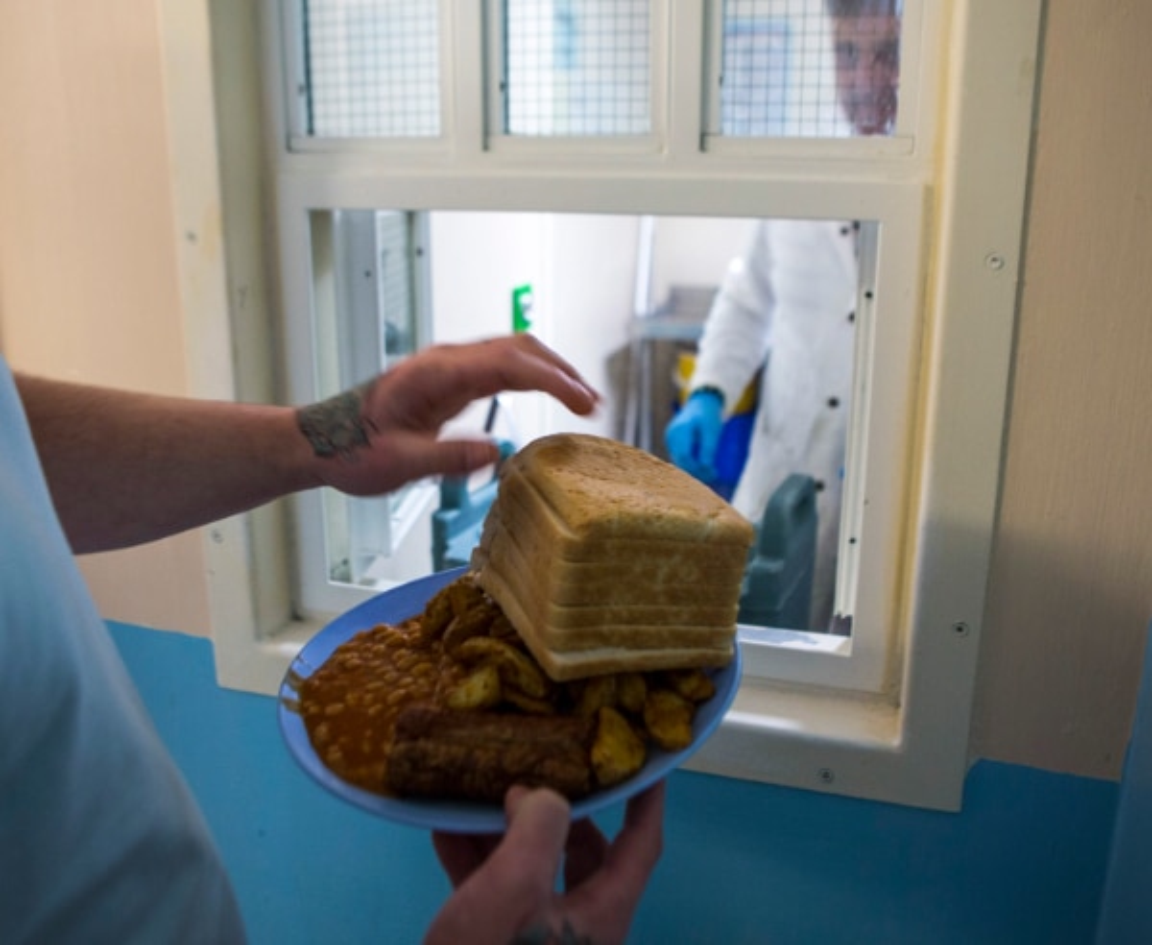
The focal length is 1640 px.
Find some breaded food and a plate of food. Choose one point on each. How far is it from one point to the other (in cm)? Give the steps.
Breaded food: at (488, 753), depth ≈ 89.6 cm
Plate of food: at (525, 661), depth ≈ 94.6 cm
Gap in the image plane ≈ 4.8 cm
Depth gap = 94.6 − 89.6 = 5.0 cm
Distance = √(gap in the image plane² + depth gap²) = √(4.8² + 5.0²) = 6.9 cm
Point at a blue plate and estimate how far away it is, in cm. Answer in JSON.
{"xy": [456, 811], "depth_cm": 89.1}
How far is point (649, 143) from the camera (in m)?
1.199
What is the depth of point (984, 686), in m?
1.152
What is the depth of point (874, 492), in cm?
118.1
